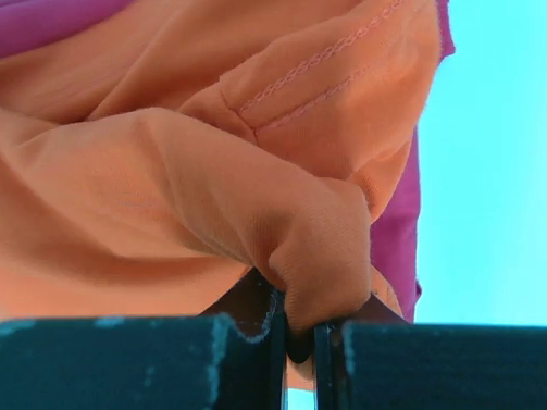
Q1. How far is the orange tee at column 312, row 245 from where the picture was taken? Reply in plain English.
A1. Its depth is about 0.092 m.

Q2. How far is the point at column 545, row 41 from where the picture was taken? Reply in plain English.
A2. Its depth is about 0.175 m.

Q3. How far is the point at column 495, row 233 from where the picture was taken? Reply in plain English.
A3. Its depth is about 0.239 m.

